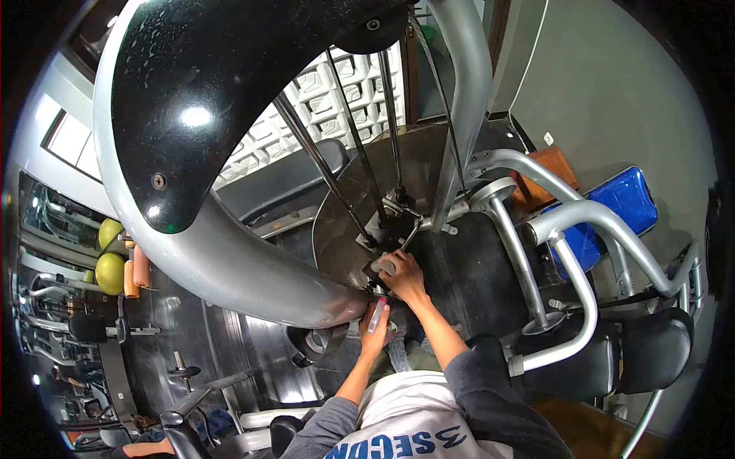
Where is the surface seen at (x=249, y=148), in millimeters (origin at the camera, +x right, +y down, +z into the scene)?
(-761, -609, 1330)

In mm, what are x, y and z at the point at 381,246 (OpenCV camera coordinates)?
(62, 22, 880)

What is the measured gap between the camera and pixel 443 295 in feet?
4.322

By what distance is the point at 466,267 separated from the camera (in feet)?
4.367

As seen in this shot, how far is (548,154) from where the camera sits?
3.602ft

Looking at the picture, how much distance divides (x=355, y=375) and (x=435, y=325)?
7.77 inches

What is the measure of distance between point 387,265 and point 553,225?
0.391 metres

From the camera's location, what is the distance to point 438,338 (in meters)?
0.435

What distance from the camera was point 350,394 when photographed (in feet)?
1.328

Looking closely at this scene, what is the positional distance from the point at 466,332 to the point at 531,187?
0.922 m

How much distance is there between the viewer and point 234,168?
56.24 inches

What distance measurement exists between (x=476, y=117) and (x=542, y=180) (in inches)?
18.34

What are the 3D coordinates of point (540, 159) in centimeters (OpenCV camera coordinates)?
(108.8, -50.4, 109.6)

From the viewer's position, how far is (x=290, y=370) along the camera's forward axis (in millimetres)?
1314

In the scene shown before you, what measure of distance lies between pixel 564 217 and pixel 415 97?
1352mm

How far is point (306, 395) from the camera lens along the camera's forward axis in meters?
1.268

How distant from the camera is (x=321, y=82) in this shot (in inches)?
40.85
